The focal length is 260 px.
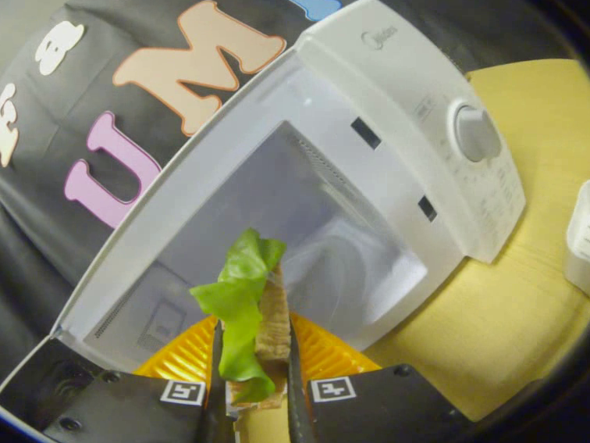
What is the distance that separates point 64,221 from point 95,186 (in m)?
0.185

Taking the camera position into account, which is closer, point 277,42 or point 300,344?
point 300,344

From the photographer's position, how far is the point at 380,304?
0.629 ft

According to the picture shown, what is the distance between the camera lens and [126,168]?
478mm

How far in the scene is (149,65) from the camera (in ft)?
1.324

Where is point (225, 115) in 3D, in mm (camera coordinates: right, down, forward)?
(-32, -57, 106)

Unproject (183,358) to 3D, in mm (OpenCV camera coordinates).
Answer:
(-44, 67, 84)

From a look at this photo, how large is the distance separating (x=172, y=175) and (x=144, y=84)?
537mm

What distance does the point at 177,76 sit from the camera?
42.9 centimetres

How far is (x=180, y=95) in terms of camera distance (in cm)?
44.8

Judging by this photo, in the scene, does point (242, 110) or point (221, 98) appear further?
point (221, 98)

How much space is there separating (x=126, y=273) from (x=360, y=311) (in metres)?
0.183

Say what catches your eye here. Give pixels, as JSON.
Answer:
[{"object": "microwave", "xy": [374, 155]}, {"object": "food", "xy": [250, 319]}]

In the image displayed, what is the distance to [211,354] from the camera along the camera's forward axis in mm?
90

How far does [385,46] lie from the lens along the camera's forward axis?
9.0cm

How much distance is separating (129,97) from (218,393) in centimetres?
64.3

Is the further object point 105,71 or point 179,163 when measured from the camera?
point 105,71

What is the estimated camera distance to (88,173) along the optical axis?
46.1cm
